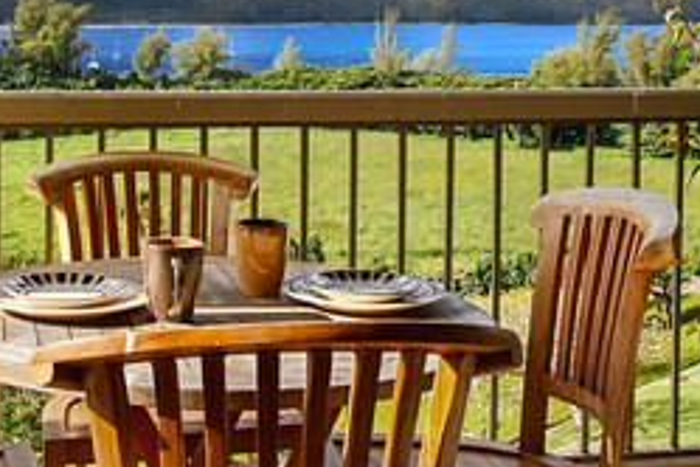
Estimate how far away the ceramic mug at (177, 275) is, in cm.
200.8
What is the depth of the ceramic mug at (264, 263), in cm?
216.8
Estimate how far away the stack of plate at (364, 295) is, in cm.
221.7
